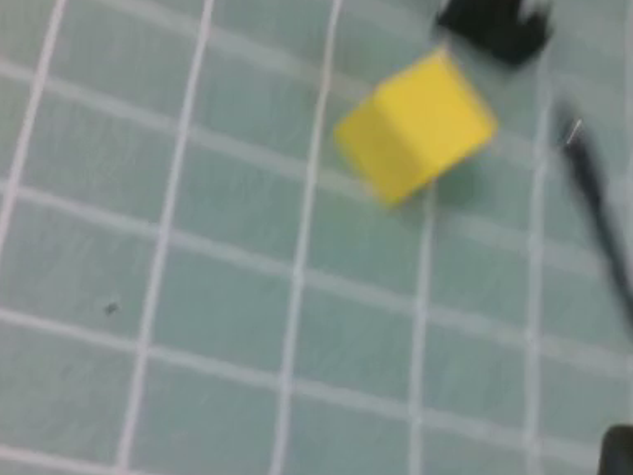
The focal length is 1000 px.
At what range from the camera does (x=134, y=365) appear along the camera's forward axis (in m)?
0.315

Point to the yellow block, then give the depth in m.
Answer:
[412, 127], 0.350 m

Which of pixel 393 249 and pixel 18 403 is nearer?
pixel 18 403

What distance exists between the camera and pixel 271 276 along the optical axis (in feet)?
1.143

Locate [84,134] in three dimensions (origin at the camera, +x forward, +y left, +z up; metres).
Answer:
(0.336, 0.077, 0.034)

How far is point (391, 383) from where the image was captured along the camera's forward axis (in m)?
0.355

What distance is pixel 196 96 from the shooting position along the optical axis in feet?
1.186

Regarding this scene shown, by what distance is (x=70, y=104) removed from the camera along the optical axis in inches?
13.28

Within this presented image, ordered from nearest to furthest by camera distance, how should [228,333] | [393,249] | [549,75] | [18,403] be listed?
1. [18,403]
2. [228,333]
3. [393,249]
4. [549,75]

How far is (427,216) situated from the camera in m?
0.388

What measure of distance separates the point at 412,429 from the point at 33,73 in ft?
0.584

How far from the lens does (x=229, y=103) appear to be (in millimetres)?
367

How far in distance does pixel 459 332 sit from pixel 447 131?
3.00 inches

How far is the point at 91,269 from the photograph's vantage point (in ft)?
1.048

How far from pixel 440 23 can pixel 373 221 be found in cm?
9.8

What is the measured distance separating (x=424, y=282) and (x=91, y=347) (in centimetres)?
13.0

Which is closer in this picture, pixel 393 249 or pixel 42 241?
pixel 42 241

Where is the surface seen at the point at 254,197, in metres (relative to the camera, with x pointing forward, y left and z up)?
(0.357, 0.022, 0.014)

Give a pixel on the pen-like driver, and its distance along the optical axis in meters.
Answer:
(612, 268), 0.419 meters
